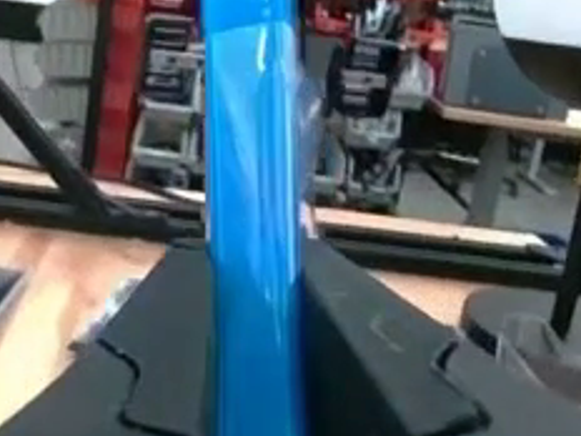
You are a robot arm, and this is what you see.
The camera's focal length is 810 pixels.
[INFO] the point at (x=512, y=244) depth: 91.7 cm
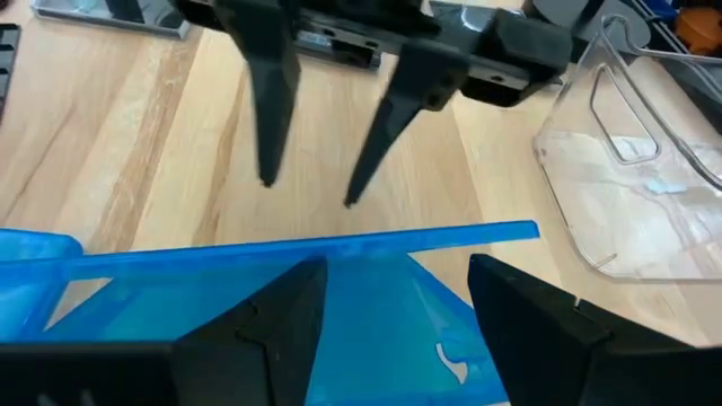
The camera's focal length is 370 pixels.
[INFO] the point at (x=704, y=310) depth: 26.1 cm
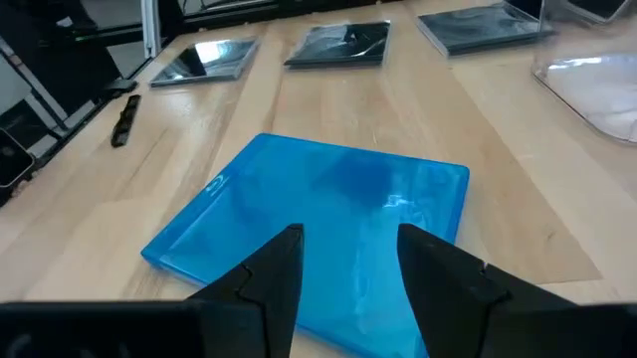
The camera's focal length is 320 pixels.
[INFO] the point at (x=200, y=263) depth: 19.2 cm
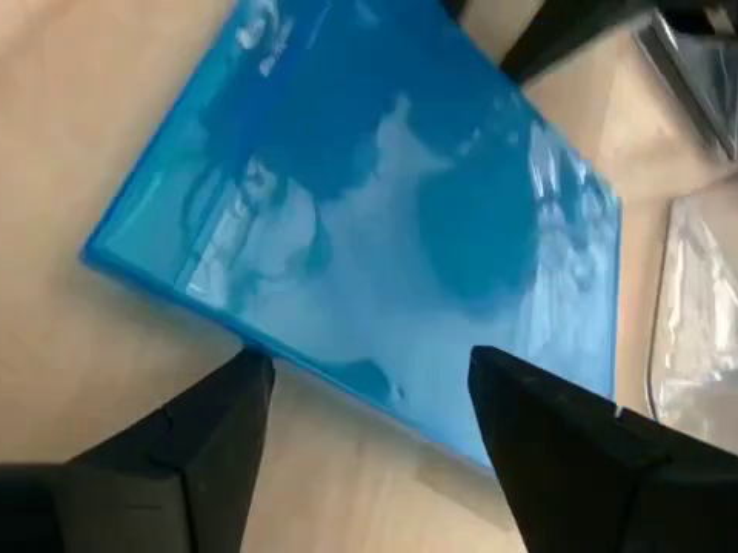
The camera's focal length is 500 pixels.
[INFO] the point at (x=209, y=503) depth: 6.6 cm
